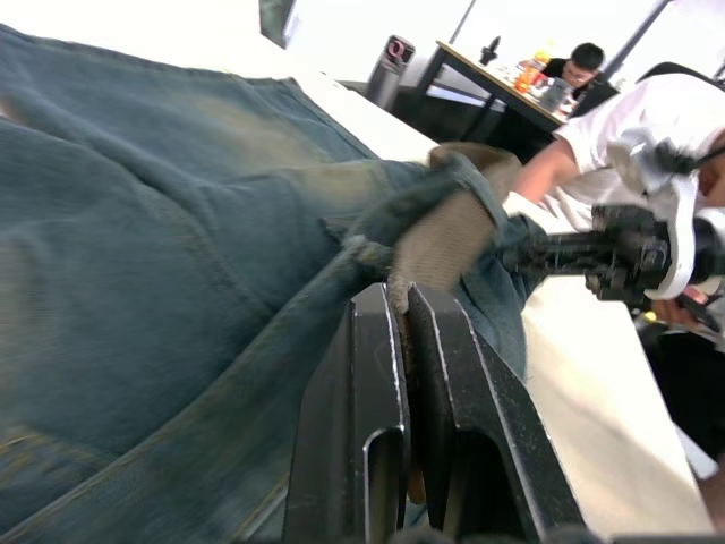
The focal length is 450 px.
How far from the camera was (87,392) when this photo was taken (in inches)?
5.51

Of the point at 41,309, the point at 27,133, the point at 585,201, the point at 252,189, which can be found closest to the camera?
the point at 41,309

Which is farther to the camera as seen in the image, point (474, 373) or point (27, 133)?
point (27, 133)

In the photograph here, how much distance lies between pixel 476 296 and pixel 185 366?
143 millimetres

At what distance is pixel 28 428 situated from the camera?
0.126 m

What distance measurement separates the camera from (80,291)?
0.532 feet

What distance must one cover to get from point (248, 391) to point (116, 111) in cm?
21.6

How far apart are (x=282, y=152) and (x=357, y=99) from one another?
295 mm

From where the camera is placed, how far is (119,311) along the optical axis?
0.538 feet

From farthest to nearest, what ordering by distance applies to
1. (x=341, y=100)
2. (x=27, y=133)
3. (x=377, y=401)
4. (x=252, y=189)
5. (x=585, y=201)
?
(x=585, y=201), (x=341, y=100), (x=252, y=189), (x=27, y=133), (x=377, y=401)

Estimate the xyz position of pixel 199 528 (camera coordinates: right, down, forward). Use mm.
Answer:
(-47, 76, 130)

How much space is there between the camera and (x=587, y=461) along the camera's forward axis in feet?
0.793

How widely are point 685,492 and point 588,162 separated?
79.7 centimetres

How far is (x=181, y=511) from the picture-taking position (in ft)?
0.426

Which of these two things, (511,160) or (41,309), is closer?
(41,309)

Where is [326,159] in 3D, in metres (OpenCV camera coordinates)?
(-0.028, -0.093, 0.375)

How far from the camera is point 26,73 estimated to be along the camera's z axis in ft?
0.840

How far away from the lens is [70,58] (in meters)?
0.295

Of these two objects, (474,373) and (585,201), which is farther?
(585,201)

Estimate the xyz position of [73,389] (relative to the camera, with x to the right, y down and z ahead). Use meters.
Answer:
(-0.090, 0.037, 0.139)

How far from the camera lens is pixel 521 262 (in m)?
0.278

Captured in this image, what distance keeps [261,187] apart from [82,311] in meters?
0.125

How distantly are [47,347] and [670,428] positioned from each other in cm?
36.4
